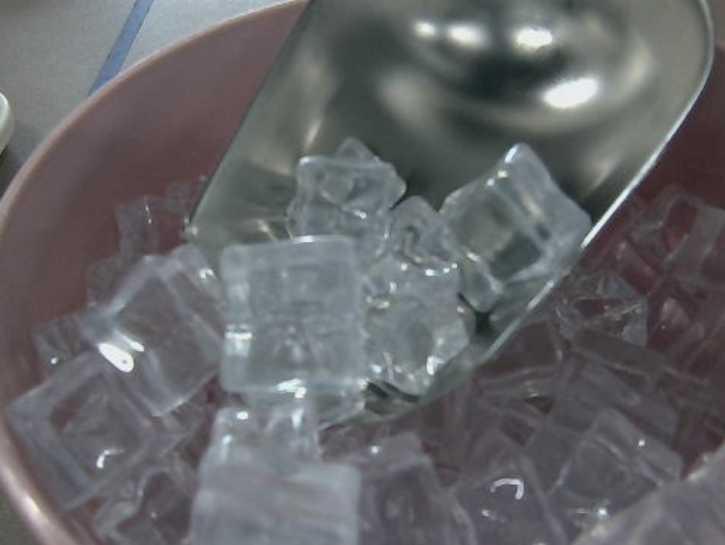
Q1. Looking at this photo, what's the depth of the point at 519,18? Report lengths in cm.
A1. 19.8 cm.

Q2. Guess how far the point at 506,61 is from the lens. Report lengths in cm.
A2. 19.7 cm.

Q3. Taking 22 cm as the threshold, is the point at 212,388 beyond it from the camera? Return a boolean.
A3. False

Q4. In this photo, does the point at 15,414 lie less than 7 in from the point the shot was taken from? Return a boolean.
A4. True

